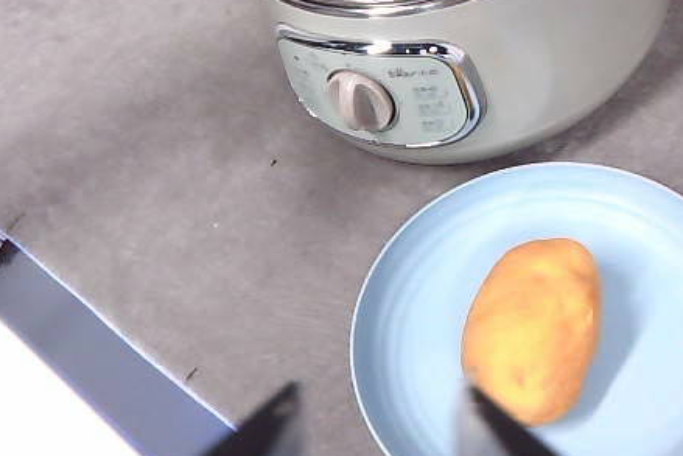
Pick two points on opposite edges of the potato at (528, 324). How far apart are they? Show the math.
Physical span ~ 6.1 cm
Edge pixels: (472, 304), (596, 349)
Span in pixels = sqrt((596 - 472)**2 + (349 - 304)**2) = 132 px
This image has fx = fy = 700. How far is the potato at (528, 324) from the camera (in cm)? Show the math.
Depth = focal length * physical span / span in pixels = 700 * 6.1 / 132 = 32.3 cm
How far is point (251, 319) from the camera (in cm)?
43.3
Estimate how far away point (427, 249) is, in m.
0.405
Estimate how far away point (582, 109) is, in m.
0.400
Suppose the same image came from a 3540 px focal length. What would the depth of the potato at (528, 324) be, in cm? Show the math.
Depth = focal length * physical span / span in pixels = 3540 * 6.1 / 132 = 163.6 cm
